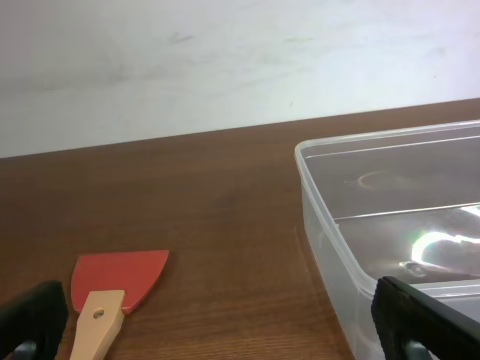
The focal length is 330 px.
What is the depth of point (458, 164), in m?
0.331
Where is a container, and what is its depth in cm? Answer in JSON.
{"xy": [422, 194], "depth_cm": 35.1}
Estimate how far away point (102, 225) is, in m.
0.409
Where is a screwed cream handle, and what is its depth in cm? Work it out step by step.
Position in the image: (102, 316)
Opposite edges: (77, 321), (119, 329)
Size in pixels = √((119 - 77)² + (329 - 321)²) = 43 px
Real size ≈ 3.6 cm
Depth = focal length · real size / size in pixels = 330 · 3.6 / 43 = 27.6 cm
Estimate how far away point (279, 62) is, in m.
0.563
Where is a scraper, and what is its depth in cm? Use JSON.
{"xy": [115, 276], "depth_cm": 31.2}
